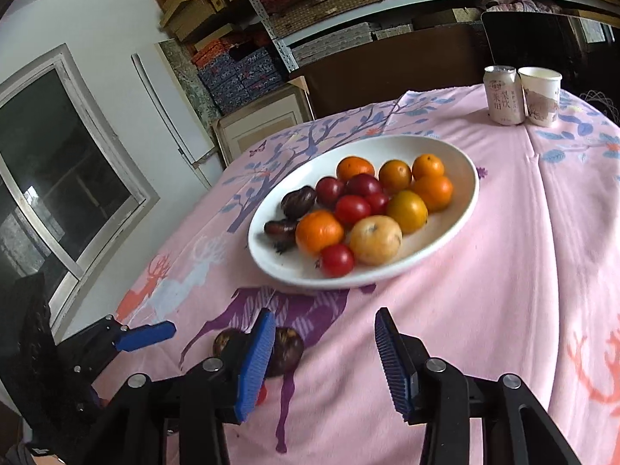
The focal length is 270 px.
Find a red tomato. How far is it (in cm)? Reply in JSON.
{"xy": [337, 262], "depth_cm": 21.7}
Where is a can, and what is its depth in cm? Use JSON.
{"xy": [502, 80], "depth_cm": 26.8}
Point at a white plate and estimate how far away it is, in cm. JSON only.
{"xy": [382, 147], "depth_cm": 34.9}
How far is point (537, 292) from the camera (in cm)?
14.9
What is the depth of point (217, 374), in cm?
7.1
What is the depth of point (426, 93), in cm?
51.4
